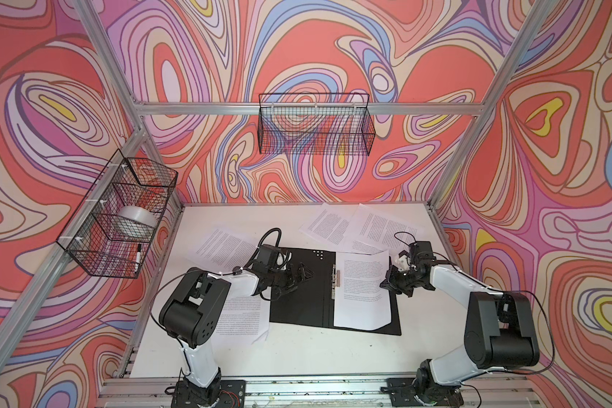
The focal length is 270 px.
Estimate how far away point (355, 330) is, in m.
0.86
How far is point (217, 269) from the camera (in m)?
1.02
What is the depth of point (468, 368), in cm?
52.5
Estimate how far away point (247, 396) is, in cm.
76.0
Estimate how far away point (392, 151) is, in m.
1.09
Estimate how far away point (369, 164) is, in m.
1.13
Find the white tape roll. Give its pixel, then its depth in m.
(132, 222), 0.709 m
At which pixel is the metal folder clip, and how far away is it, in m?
(336, 278), 0.978 m
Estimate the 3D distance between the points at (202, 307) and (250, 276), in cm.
19.5
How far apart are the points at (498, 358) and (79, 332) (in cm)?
93.7
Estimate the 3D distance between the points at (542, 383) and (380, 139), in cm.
90.1
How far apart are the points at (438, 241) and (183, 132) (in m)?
1.10
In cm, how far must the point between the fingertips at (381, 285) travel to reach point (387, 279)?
11.1
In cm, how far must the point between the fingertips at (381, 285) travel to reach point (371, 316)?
11.8
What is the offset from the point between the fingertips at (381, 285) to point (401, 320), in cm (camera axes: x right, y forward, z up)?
5.2, -4.8, -11.0
